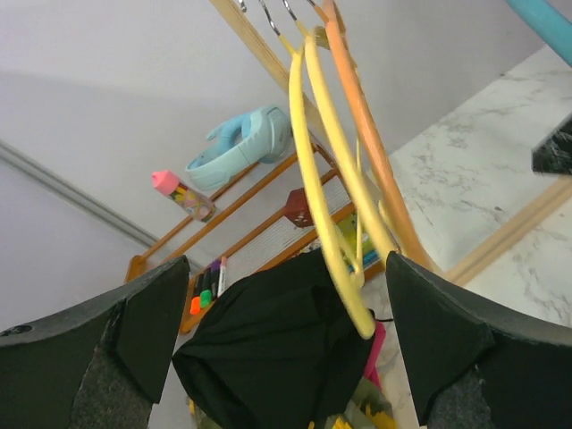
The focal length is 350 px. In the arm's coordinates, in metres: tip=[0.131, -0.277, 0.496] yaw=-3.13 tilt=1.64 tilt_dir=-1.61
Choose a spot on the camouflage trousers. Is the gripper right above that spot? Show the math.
Camouflage trousers: pixel (376, 413)
Spot straight below the gripper: below the image
Offset right in the image ≈ -0.143 m
Offset up in the image ≈ 0.050 m
Image right, in the arm's axes = (cos(yaw), sin(yaw)) = (cos(-3.13), sin(-3.13)) = (-1.000, -0.012)
Image up, in the arm's axes = (-sin(yaw), cos(yaw)) = (0.012, -1.000)
Move = offset right · image right + offset up · image up = -0.143 · (-1.000, -0.012) + 0.050 · (0.012, -1.000) = (0.144, -0.048) m
Goal = tip + move = (0.131, -0.277) + (0.144, -0.048) = (0.275, -0.325) m
Distance to move = √(0.144² + (-0.048)²) = 0.152 m
Lined up (within 0.02 m)? 0.152 ≥ 0.02, so no
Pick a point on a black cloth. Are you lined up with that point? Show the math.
Black cloth: pixel (274, 357)
Spot straight below the gripper: below the image
Offset right in the image ≈ -0.208 m
Offset up in the image ≈ 0.094 m
Image right, in the arm's axes = (cos(yaw), sin(yaw)) = (cos(-3.13), sin(-3.13)) = (-1.000, -0.012)
Image up, in the arm's axes = (-sin(yaw), cos(yaw)) = (0.012, -1.000)
Move = offset right · image right + offset up · image up = -0.208 · (-1.000, -0.012) + 0.094 · (0.012, -1.000) = (0.209, -0.092) m
Goal = tip + move = (0.131, -0.277) + (0.209, -0.092) = (0.340, -0.369) m
Distance to move = √(0.209² + (-0.092)²) = 0.228 m
Lined up (within 0.02 m)? 0.228 ≥ 0.02, so no
